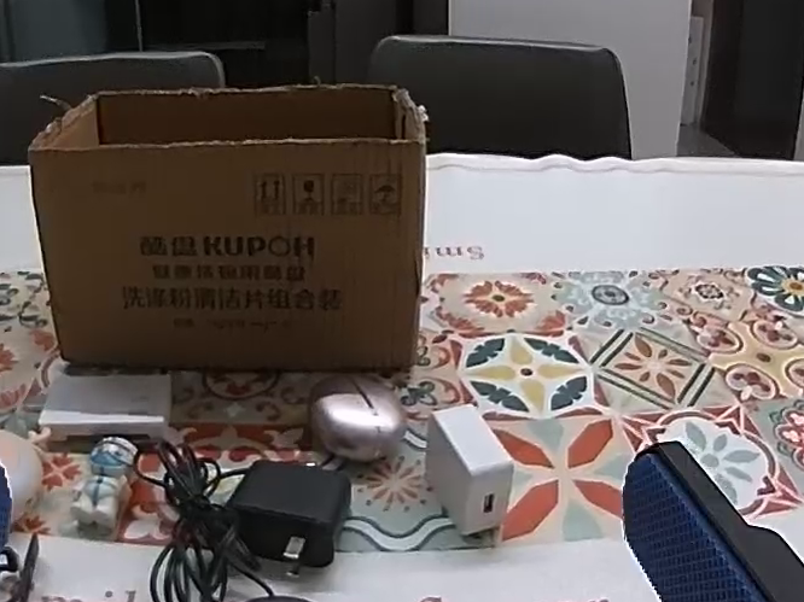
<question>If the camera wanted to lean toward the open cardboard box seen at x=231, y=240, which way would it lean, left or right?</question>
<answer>Left</answer>
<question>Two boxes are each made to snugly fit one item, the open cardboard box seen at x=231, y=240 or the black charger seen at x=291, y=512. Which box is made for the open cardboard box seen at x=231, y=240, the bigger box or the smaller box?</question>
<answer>The bigger box</answer>
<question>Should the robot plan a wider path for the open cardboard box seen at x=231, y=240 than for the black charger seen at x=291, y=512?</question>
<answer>Yes</answer>
